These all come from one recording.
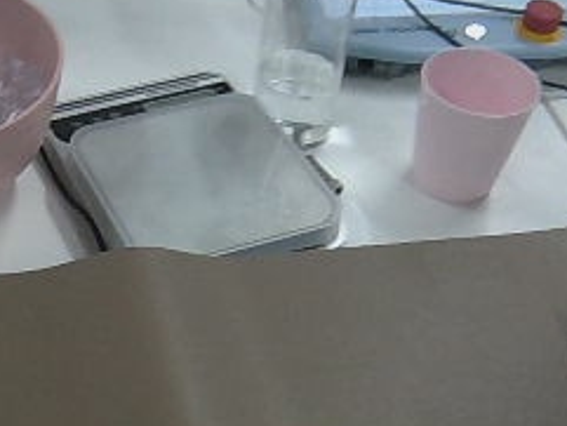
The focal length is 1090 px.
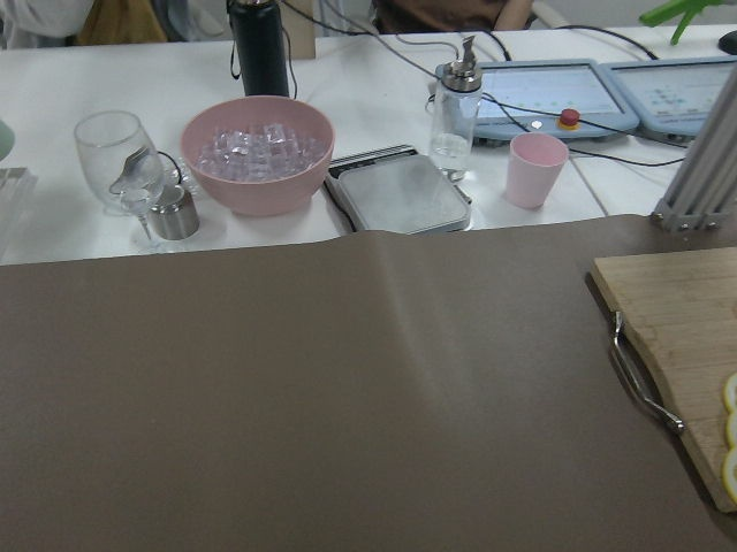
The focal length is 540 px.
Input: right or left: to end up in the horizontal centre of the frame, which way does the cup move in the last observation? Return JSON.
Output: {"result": "left"}
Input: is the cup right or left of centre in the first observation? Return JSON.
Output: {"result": "right"}
